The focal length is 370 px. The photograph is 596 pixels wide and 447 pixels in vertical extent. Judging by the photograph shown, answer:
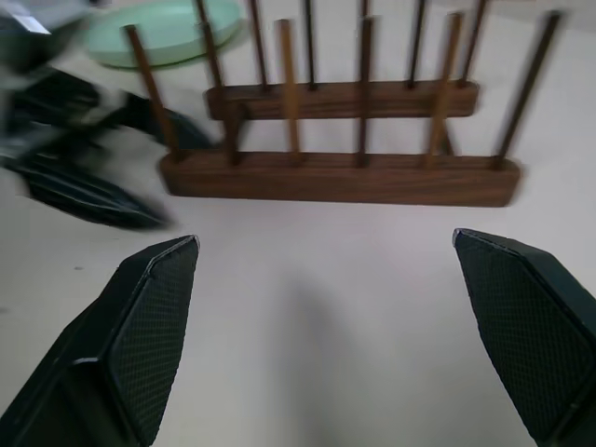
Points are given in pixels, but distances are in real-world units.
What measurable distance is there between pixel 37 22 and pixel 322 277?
17.7 cm

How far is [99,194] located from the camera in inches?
7.78

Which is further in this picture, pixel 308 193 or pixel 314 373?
pixel 308 193

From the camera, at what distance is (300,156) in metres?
0.216

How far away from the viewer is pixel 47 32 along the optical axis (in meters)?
0.169

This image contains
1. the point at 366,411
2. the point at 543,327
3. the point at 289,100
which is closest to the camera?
the point at 543,327

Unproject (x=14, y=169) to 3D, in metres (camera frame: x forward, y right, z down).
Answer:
(0.195, -0.150, -0.029)

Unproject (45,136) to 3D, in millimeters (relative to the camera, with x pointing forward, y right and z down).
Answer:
(207, -142, -50)

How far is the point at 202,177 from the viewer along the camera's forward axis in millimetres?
224

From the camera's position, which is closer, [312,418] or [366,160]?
[312,418]

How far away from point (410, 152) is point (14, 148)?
23.4cm

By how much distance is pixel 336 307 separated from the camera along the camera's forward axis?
0.559 ft

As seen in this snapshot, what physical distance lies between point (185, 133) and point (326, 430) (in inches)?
7.68

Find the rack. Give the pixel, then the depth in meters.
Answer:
(340,177), 0.208 meters

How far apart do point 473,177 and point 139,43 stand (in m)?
0.191

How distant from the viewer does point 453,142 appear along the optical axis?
0.252 meters

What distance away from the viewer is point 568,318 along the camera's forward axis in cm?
6.1

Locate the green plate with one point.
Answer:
[163,33]

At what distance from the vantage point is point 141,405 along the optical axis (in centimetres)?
6.5
